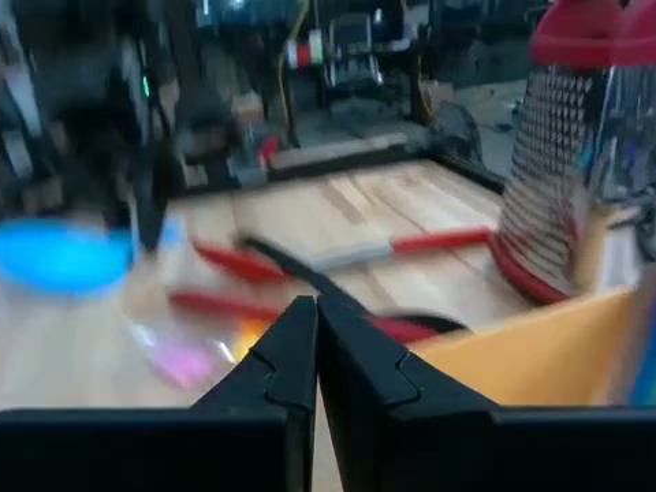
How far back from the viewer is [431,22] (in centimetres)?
484.2

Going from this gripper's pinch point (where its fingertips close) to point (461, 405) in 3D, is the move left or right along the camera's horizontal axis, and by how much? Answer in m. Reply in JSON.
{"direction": "right", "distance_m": 0.018}

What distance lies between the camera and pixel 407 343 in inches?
12.63

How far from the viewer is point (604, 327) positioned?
27.0 centimetres

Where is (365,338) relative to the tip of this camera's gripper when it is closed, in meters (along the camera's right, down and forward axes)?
(0.007, -0.002, -0.028)

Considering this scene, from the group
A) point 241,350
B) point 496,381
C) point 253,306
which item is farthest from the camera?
point 253,306

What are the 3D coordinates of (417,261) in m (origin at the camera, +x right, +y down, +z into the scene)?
(0.093, 0.017, 0.481)

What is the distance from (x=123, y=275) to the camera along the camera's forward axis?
50.2 centimetres

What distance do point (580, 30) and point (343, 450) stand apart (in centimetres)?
36.9

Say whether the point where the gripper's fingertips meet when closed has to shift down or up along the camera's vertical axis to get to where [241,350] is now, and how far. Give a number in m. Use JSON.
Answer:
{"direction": "down", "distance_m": 0.069}

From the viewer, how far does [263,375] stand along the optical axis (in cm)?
6.6

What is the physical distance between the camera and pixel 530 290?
392 mm

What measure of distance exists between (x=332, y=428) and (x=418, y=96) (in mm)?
5377

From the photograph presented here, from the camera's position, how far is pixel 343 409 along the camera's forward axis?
0.08m

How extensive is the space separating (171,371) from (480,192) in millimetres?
482

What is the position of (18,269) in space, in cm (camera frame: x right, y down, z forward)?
(-33.2, 2.6, 44.3)

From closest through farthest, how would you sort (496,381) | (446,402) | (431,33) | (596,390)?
(446,402) → (496,381) → (596,390) → (431,33)

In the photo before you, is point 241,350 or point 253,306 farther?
point 253,306

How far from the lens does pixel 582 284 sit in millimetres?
359

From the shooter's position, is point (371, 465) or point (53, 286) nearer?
point (371, 465)

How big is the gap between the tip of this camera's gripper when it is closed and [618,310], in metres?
0.23

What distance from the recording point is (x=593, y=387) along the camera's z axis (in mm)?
280

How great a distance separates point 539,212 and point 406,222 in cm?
20.5

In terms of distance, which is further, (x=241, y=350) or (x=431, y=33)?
(x=431, y=33)

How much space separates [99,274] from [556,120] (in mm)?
472

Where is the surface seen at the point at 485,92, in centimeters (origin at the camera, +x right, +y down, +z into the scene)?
(177.4, -174.5, 521.8)

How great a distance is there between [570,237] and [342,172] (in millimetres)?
469
